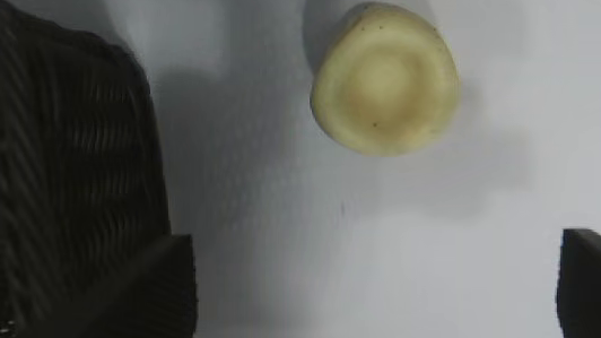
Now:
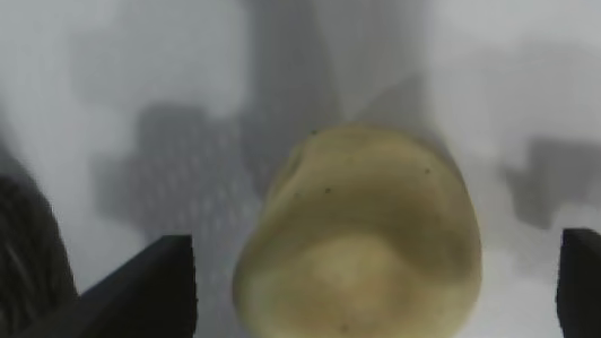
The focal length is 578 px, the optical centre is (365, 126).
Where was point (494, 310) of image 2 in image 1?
[458, 169]
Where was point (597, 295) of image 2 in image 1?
on the gripper
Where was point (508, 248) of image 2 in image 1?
[471, 125]
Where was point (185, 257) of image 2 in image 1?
on the gripper
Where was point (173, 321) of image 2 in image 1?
on the gripper
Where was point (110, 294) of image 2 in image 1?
on the gripper
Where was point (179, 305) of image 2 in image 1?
on the gripper
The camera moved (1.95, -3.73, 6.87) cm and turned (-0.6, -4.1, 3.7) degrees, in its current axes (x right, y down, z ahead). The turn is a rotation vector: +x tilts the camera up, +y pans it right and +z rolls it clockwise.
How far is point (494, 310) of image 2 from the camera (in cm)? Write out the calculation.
Match in image 1: (458, 169)
Lens distortion: small
With the camera's turn undone = (458, 169) rotated by (0.6, 4.1, -3.7) degrees = (503, 156)
Shift in y = 156 - 310 = -154 px
Pixels from centre = 156 - 126 = 30 px
Depth = (focal length * move down - pixels from centre * move ahead) / shift = (578 * (-3.73) - 30 * 6.87) / (-154) = (-2155.94 - 206.1) / (-154) = -2362.04 / (-154) = 15.3 cm
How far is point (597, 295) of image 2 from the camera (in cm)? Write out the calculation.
Match in image 1: it moves with the camera, so can't triangulate
Depth by eye ≈ 10.4 cm
